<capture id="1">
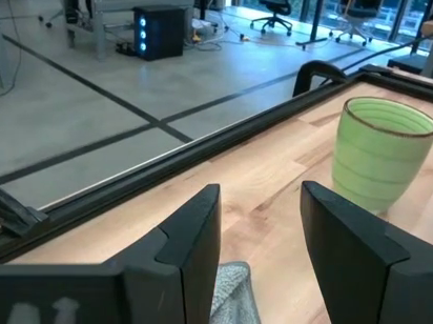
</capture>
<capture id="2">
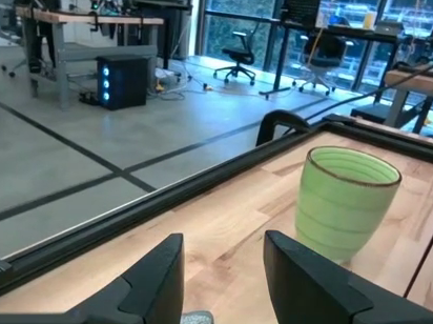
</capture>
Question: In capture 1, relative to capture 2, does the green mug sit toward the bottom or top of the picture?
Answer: top

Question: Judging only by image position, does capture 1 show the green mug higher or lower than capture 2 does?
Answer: higher

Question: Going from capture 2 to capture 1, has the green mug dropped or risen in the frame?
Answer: risen

